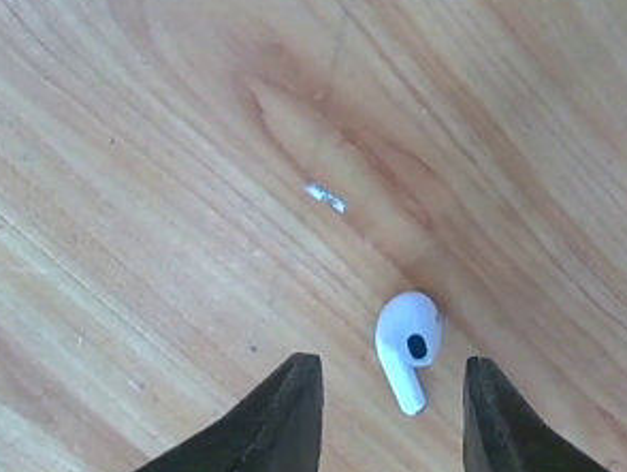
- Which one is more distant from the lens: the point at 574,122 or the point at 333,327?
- The point at 333,327.
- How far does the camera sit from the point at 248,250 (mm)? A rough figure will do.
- Around 182 mm.
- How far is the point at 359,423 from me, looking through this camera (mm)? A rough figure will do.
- Around 199 mm.
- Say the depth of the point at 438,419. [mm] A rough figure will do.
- Around 196 mm.
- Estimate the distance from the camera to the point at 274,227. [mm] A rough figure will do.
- Around 179 mm.
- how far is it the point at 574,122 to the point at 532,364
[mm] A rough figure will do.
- Around 58 mm.
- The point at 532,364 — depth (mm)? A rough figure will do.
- Around 187 mm.
